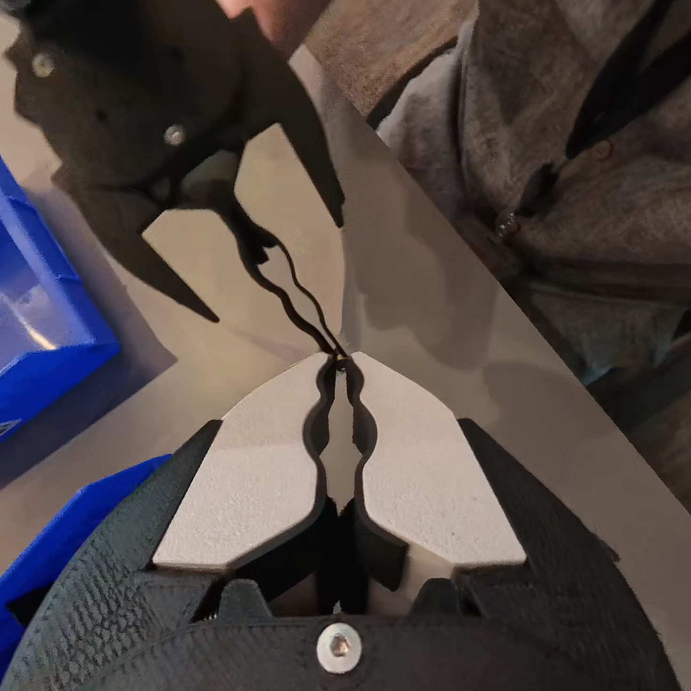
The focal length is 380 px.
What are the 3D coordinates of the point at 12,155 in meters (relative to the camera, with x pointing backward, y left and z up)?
(-0.375, 0.310, 0.175)

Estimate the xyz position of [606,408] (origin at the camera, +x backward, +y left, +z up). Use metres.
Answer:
(-0.936, -0.649, -0.160)

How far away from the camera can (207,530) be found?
6.5cm

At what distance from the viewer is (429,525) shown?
2.61 inches

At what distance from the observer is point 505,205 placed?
0.334 m

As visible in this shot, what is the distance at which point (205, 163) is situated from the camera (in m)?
0.153

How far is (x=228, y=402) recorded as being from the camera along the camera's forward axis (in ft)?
1.099

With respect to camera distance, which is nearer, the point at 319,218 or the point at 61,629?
the point at 61,629

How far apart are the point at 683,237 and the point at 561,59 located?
0.441 feet

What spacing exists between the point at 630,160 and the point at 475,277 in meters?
0.112

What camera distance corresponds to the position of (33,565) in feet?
0.846

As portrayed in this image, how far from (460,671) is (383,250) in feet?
0.990

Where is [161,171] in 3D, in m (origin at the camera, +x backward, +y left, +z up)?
(-0.141, 0.065, 0.060)

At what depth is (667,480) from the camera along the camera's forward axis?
0.907 meters

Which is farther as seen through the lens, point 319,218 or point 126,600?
point 319,218

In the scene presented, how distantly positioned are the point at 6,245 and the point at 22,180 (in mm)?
62

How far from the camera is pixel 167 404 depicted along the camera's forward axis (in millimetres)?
343

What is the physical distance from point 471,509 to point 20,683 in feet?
0.237

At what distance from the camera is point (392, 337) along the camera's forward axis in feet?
1.040

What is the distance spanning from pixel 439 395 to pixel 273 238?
0.685 feet
